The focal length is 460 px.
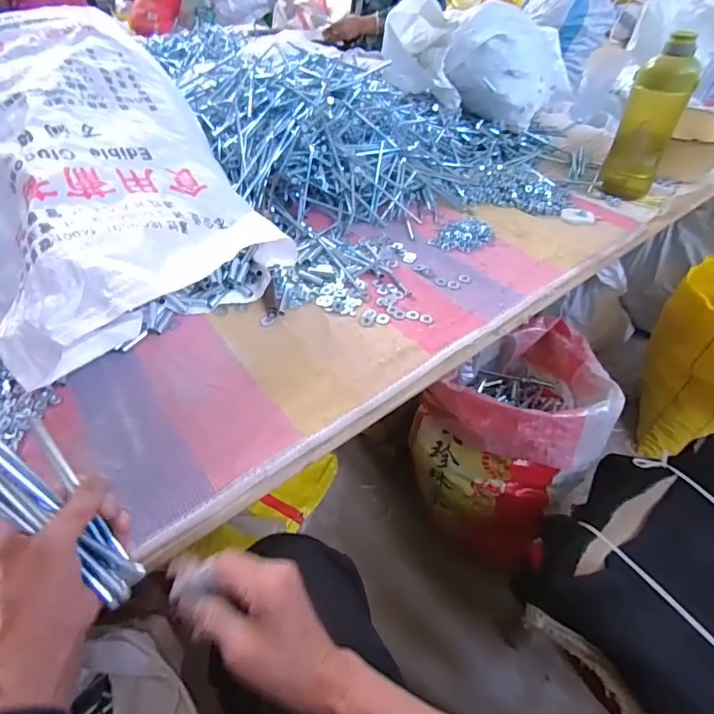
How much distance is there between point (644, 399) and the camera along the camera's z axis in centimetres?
112.7

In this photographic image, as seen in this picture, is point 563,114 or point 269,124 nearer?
point 269,124

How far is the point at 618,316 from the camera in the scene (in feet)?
3.874

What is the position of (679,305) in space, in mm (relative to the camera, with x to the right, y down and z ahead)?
(644, -104, 932)

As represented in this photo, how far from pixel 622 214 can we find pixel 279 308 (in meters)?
0.671

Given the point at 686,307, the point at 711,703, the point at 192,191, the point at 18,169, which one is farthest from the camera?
the point at 686,307

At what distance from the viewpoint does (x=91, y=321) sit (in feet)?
1.631

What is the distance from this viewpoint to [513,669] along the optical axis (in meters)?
0.835

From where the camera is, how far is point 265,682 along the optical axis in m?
0.328

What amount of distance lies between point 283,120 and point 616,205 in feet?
2.173

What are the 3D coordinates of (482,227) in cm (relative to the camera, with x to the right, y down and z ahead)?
(22.3, -23.2, 81.6)

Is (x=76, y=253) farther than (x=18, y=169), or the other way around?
(x=18, y=169)

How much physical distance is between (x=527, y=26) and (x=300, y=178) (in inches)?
26.29

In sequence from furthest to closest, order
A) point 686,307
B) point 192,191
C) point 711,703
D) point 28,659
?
1. point 686,307
2. point 192,191
3. point 711,703
4. point 28,659

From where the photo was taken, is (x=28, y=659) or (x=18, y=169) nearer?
(x=28, y=659)

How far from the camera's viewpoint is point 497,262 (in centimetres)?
75.6

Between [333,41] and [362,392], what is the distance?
1859 mm

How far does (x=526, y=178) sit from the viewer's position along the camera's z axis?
35.34 inches

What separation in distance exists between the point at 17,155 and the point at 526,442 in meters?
0.811

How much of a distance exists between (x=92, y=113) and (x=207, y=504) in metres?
0.622

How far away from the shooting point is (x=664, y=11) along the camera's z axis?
73.78 inches

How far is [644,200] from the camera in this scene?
2.933ft

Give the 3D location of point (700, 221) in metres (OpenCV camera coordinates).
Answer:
(0.775, -0.307, 1.041)
